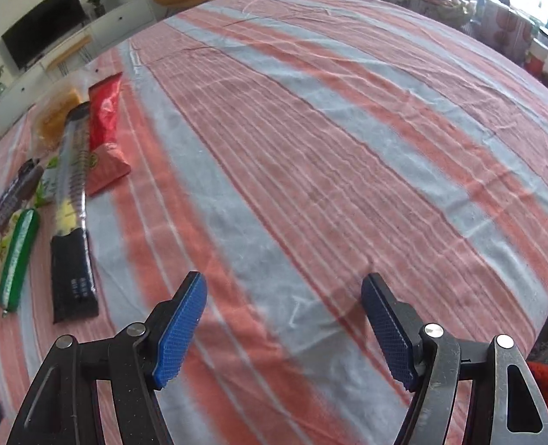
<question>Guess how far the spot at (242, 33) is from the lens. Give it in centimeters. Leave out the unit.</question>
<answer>28.9</answer>
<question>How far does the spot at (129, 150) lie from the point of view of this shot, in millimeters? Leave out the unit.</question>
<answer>199</answer>
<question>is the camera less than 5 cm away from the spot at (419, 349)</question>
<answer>no</answer>
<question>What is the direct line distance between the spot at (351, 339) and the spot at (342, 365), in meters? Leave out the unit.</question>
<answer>0.013</answer>
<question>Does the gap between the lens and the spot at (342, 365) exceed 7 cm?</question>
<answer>yes</answer>
